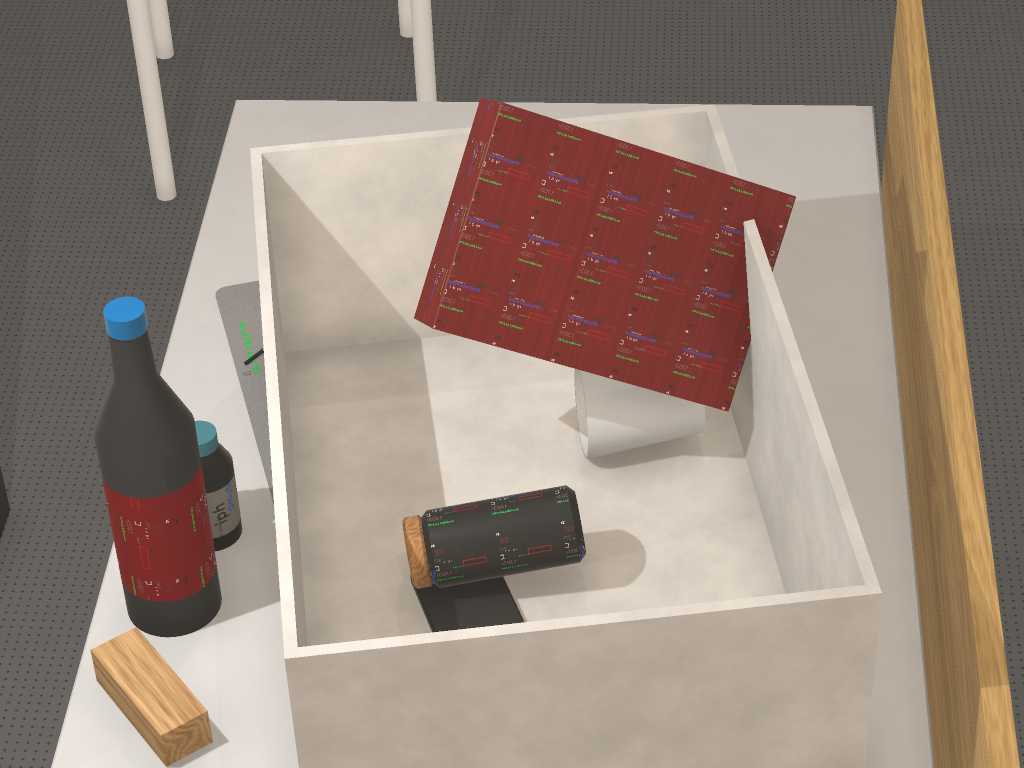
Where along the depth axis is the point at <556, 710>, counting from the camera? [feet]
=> 5.3 feet
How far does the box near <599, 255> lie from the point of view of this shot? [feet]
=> 6.2 feet
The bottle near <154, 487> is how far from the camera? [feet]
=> 5.9 feet
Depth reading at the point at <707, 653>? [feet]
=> 5.3 feet
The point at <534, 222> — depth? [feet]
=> 6.1 feet
